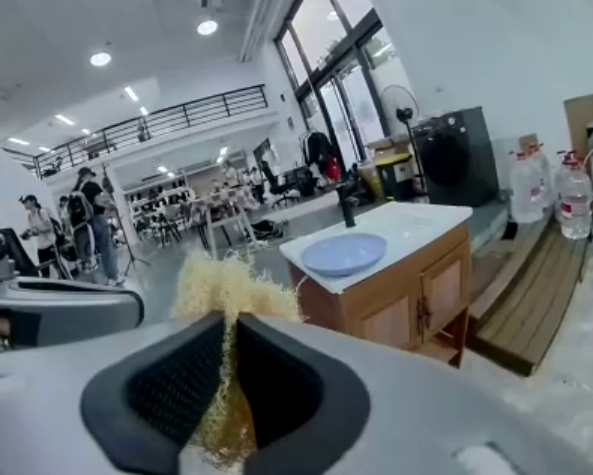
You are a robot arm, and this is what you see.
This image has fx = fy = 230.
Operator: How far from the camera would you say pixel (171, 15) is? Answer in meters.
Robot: ~3.23 m
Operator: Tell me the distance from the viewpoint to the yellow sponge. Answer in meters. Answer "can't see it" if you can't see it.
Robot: ~0.11 m
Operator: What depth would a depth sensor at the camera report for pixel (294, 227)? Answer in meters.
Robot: ~3.01 m
